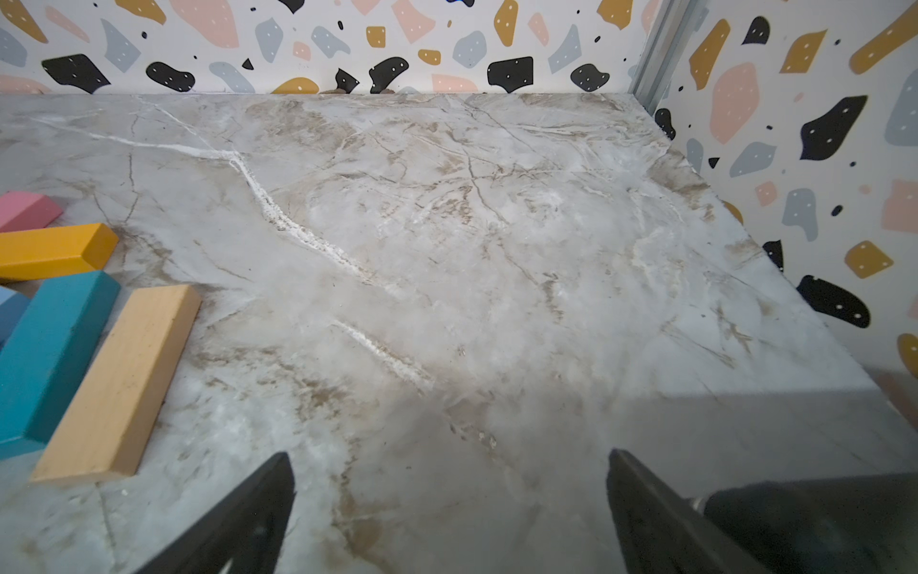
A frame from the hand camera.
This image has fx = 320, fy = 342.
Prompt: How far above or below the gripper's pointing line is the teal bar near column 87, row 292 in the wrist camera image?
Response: up 7 mm

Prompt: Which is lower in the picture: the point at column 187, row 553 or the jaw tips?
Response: the point at column 187, row 553

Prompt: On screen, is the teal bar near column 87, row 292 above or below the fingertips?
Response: above

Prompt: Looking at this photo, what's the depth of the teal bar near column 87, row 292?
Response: approx. 175 mm

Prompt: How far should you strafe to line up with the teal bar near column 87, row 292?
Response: left 200 mm

